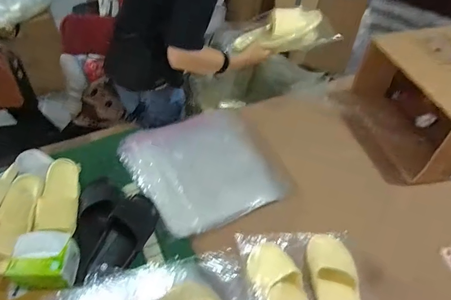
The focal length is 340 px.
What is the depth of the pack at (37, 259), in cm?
80.2
